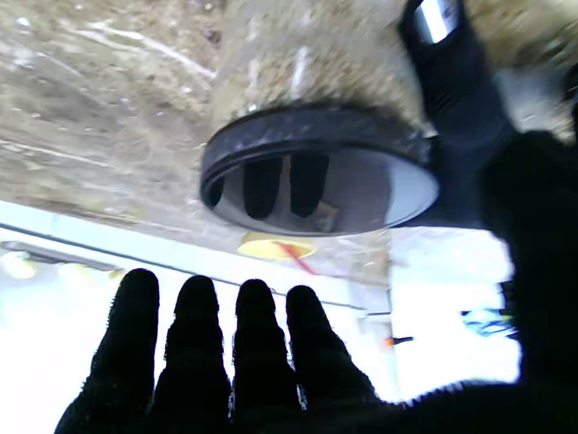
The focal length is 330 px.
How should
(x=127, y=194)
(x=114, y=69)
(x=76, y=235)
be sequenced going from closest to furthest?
(x=114, y=69)
(x=127, y=194)
(x=76, y=235)

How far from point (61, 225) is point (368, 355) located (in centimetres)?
89.2

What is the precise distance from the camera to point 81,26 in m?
0.157

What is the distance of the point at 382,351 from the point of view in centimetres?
106.1

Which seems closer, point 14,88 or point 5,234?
point 14,88

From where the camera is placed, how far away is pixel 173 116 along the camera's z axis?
0.226 meters

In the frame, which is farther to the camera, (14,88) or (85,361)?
(85,361)

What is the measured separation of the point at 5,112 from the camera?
8.90 inches

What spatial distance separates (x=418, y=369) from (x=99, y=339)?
946 millimetres

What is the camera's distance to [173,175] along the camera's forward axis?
0.316 meters

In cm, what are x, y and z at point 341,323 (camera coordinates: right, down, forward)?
(15.3, 31.4, 97.8)

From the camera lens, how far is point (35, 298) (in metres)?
0.489

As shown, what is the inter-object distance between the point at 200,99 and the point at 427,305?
3.586ft

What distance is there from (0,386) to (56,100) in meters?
0.448

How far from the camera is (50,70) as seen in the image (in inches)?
7.33

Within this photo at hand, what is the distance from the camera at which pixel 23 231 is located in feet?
1.592

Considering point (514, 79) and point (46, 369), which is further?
point (46, 369)

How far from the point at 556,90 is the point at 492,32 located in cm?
6.9

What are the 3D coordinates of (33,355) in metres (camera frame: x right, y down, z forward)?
(-0.379, 0.206, 0.464)

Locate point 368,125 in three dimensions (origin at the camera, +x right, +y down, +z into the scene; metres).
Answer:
(0.023, -0.026, 0.096)

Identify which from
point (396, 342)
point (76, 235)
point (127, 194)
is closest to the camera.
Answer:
point (127, 194)

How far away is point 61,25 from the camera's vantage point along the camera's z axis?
6.17 inches

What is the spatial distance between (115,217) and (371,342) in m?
0.864
